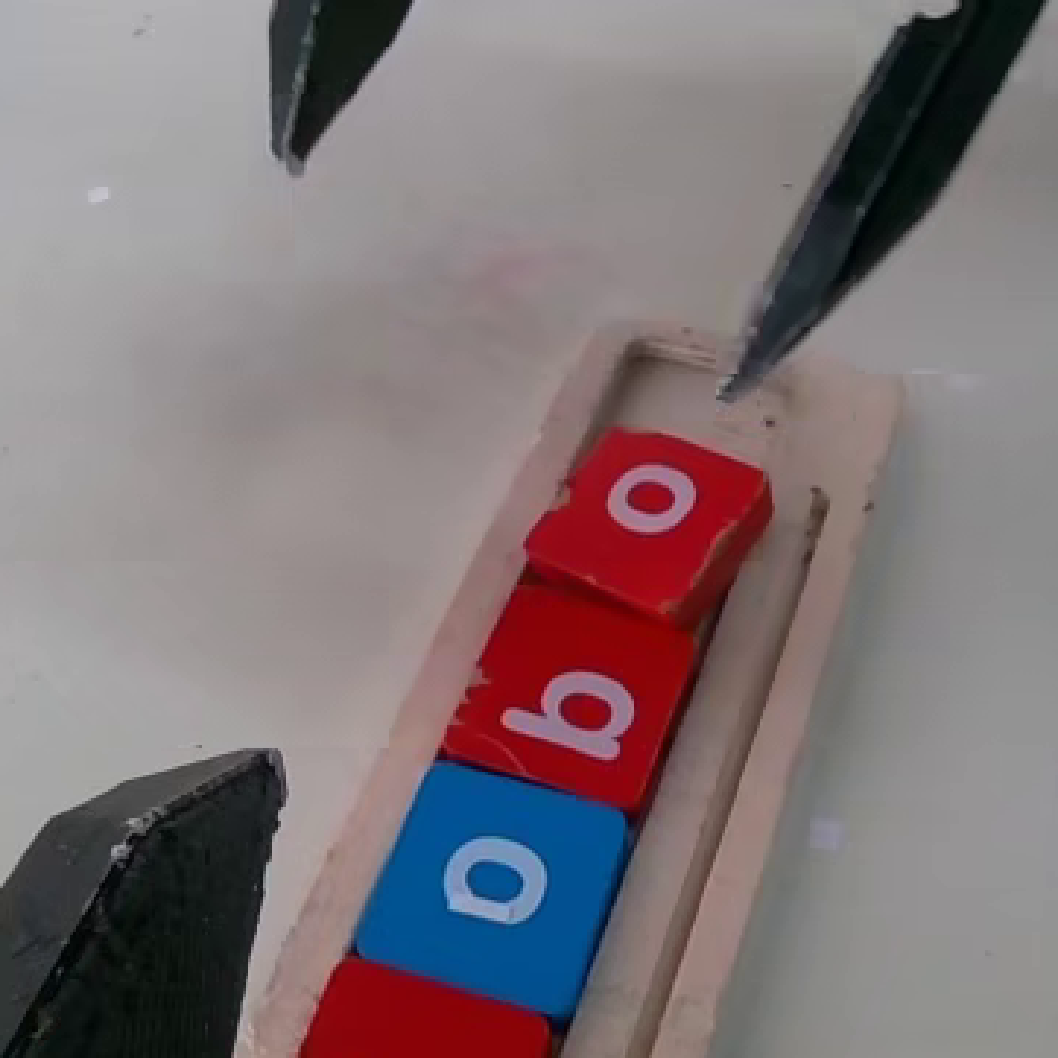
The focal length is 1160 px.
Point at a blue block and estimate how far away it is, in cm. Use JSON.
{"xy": [495, 892], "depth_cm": 15.9}
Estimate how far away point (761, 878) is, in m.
0.168
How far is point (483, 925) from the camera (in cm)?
15.7
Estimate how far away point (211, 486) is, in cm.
20.7
